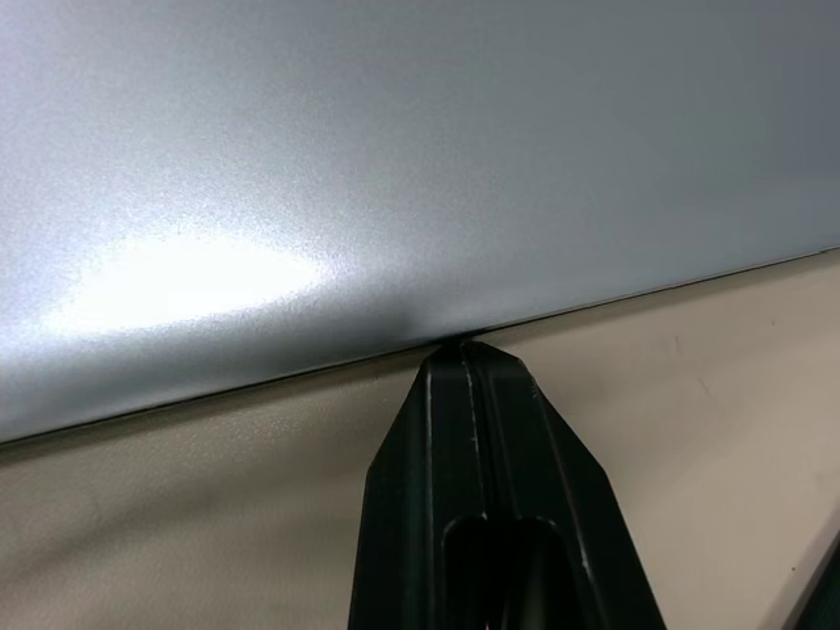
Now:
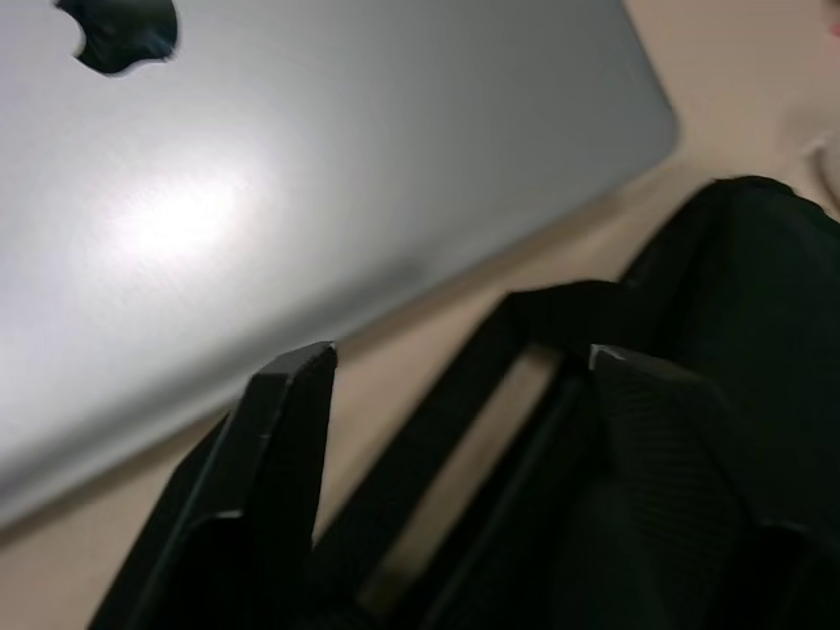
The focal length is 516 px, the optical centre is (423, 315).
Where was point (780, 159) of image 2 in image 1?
out of view
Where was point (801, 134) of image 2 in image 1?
out of view
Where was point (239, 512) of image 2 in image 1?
on the gripper
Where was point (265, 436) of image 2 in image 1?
on the gripper
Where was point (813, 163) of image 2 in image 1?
out of view
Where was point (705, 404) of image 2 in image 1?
on the gripper
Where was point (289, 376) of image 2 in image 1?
on the gripper
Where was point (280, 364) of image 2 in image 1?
on the gripper
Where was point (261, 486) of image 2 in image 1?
on the gripper
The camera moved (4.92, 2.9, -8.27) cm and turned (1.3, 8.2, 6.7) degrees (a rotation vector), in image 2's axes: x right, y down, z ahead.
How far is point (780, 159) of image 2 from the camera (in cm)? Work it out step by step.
Same point in image 1: out of view, so can't triangulate
Depth by eye ≈ 24.7 cm
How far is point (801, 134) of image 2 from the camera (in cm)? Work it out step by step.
Same point in image 1: out of view, so can't triangulate
Depth by eye ≈ 26.0 cm
